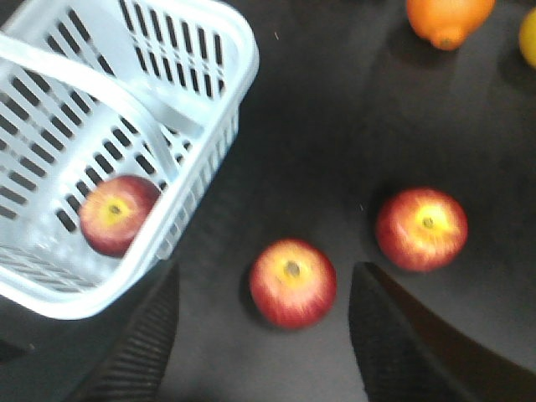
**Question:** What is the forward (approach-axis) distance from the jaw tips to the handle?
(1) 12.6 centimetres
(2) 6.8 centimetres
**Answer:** (1)

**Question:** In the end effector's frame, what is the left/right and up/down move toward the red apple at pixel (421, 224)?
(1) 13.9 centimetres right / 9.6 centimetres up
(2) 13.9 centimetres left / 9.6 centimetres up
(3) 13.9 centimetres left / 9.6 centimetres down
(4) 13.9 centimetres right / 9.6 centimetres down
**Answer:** (4)

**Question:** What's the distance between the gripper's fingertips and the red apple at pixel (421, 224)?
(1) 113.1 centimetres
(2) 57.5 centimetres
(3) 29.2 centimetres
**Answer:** (3)

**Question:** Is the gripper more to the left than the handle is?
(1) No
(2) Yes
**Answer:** (1)

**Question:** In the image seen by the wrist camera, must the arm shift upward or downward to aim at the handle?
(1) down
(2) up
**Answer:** (2)

